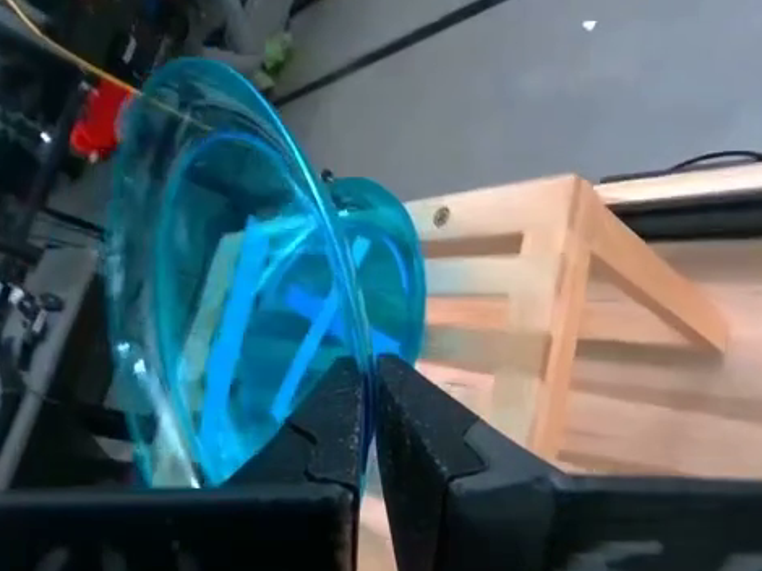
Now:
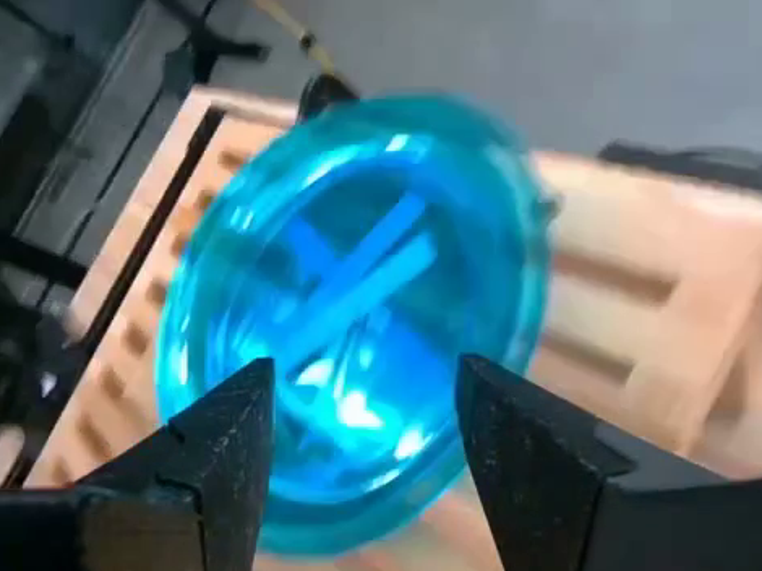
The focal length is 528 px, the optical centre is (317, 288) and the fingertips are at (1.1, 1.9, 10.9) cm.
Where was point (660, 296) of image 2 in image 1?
[518, 245]
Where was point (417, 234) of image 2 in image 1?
[367, 266]
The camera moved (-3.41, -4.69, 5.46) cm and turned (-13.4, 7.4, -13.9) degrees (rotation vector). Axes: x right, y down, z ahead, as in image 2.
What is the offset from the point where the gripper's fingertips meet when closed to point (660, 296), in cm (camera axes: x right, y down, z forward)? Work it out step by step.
Match in image 1: (518, 245)
Lens distortion: small
With the camera's turn undone = (518, 245) rotated by (13.4, -7.4, 13.9) degrees = (469, 164)
Shift in x = 469 − 660 = -191 px
Pixels from centre = 469 − 317 = 152 px
Depth = (focal length × move right − pixels from centre × move ahead) / shift = (528 × (-3.41) − 152 × 5.46) / (-191) = (-1800.48 − 829.92) / (-191) = -2630.4 / (-191) = 13.8 cm
Right of the camera = (x − centre x) × depth / focal length = (660 − 317) × 13.8 / 528 = 9.0 cm
Down from the camera = (y − centre y) × depth / focal length = (296 − 288) × 13.8 / 528 = 0.2 cm
Offset = (right, down, depth) − fingertips = (9.0, 0.2, 13.8) − (1.1, 1.9, 10.9) = (7.9, -1.7, 2.9) cm
Is that point where the fingertips would close? no
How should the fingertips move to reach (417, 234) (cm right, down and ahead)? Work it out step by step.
Match in image 1: (367, 266)
Lens distortion: small
With the camera's turn undone = (367, 266) rotated by (13.4, -7.4, 13.9) degrees = (319, 145)
Shift in x = 319 − 417 = -98 px
Pixels from centre = 319 − 317 = 2 px
Depth = (focal length × move right − pixels from centre × move ahead) / shift = (528 × (-3.41) − 2 × 5.46) / (-98) = (-1800.48 − 10.92) / (-98) = -1811.4 / (-98) = 18.5 cm
Right of the camera = (x − centre x) × depth / focal length = (417 − 317) × 18.5 / 528 = 3.5 cm
Down from the camera = (y − centre y) × depth / focal length = (234 − 288) × 18.5 / 528 = -1.9 cm
Offset = (right, down, depth) − fingertips = (3.5, -1.9, 18.5) − (1.1, 1.9, 10.9) = (2.4, -3.8, 7.6) cm
Is that point where the fingertips would close? no
